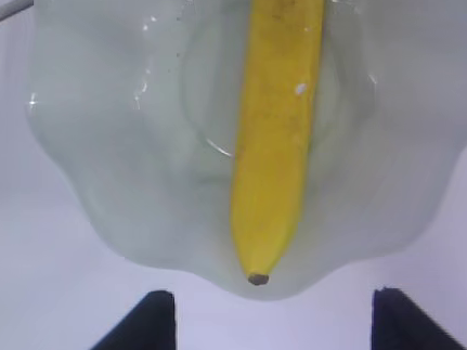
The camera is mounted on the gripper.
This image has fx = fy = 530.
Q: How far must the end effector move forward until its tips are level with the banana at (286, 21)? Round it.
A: 17 cm
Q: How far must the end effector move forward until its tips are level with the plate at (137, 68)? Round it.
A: 19 cm
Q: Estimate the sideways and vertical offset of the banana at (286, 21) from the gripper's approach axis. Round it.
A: Right by 1 cm; up by 6 cm
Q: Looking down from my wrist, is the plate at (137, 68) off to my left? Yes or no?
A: Yes
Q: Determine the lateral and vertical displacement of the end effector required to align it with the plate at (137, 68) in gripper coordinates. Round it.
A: Left by 7 cm; up by 3 cm
